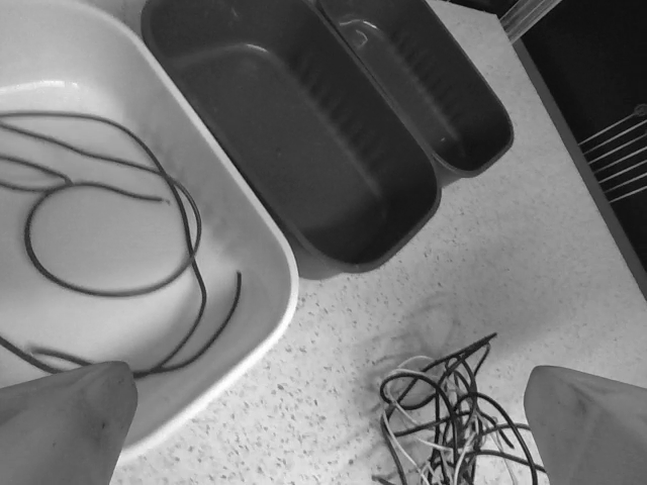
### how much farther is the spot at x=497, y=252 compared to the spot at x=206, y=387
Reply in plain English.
Roughly 250 mm.

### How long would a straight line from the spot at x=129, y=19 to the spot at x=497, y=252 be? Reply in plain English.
About 427 mm apart.

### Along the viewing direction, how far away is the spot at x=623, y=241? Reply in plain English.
Roughly 620 mm.

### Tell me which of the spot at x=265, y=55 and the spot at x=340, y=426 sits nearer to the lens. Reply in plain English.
That's the spot at x=340, y=426.

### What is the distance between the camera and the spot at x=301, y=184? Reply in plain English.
I'd estimate 343 mm.

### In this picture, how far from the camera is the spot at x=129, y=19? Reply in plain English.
Roughly 324 mm.

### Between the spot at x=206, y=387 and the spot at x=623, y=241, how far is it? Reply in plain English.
Around 687 mm.

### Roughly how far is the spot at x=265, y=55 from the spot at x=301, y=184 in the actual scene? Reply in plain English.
Straight line: 137 mm.

